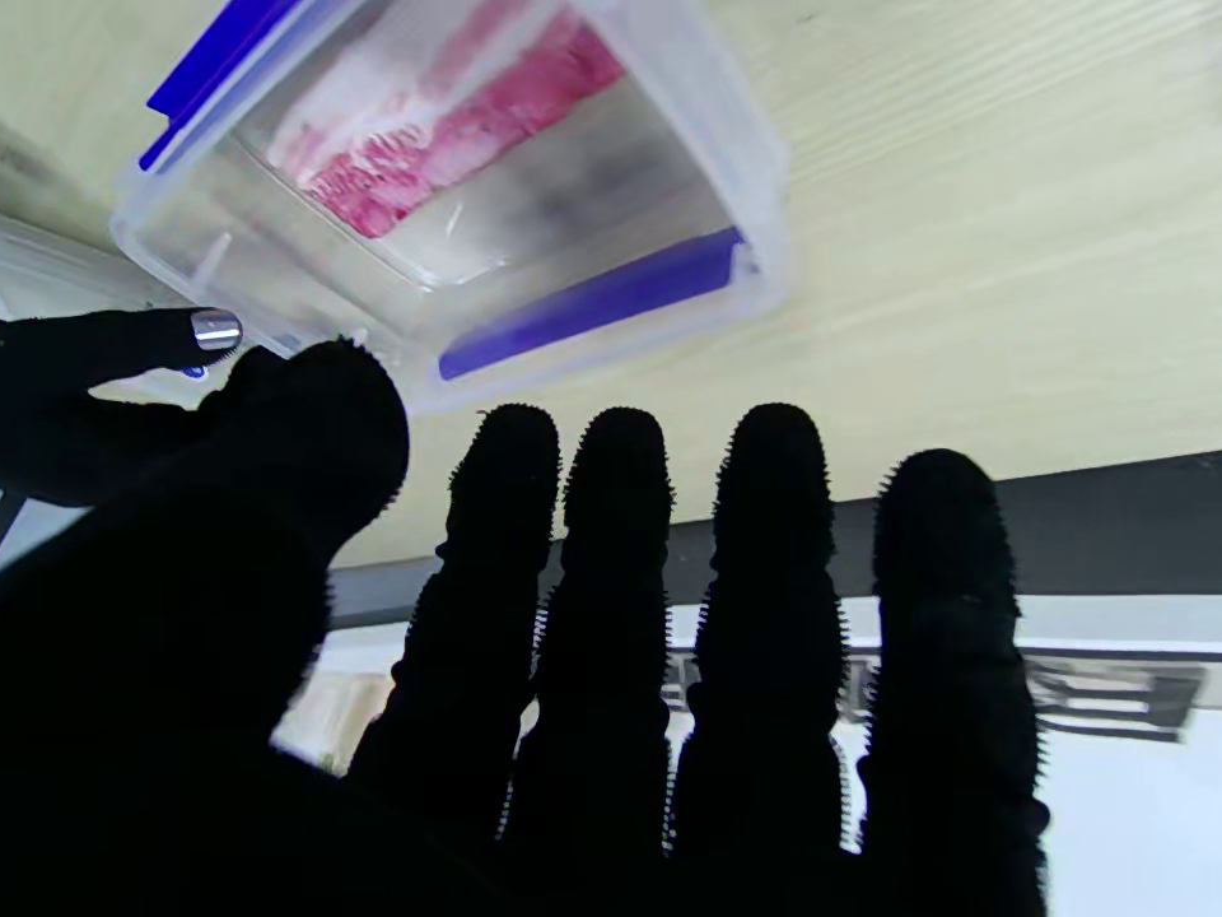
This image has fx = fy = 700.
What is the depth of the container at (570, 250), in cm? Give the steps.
Actual size: about 29.1 cm
Edges: (121, 206), (782, 206)
Size in the image = 782 - 121 = 661 px
Depth = focal length * actual size / size in the image = 700 * 29.1 / 661 = 30.8 cm
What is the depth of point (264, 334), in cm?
39.4
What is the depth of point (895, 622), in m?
0.111
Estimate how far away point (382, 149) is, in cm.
26.2
